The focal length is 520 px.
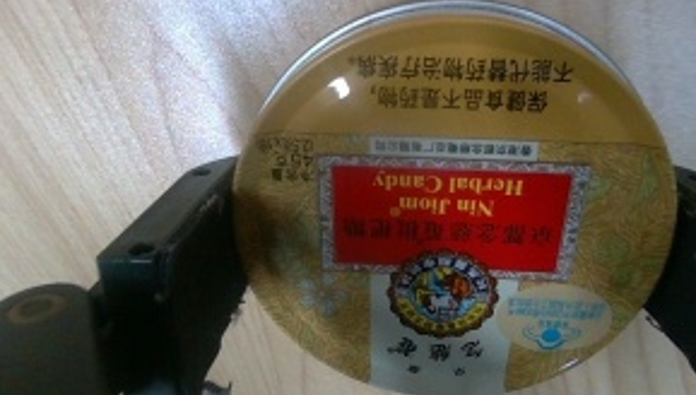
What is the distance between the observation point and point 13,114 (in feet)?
0.345

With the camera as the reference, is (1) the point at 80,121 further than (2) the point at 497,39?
Yes

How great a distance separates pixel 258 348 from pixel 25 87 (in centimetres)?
7.4

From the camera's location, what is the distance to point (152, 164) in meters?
0.107

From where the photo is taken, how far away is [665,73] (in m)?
0.086

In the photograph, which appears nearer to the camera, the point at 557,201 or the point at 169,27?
the point at 557,201

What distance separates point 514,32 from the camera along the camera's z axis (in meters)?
0.061

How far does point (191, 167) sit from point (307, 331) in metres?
0.043

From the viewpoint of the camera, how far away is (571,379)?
12.1 cm

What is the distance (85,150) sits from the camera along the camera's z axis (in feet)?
0.352

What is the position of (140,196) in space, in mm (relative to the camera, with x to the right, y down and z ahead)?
(-42, 0, 111)

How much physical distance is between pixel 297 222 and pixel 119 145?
50 mm

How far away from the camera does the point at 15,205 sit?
11.6cm

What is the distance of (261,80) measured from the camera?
0.096 m

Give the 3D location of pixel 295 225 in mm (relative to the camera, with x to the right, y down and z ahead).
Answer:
(-8, 4, 77)

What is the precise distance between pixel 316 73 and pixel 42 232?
8.4 centimetres

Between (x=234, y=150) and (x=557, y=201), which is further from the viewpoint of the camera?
(x=234, y=150)
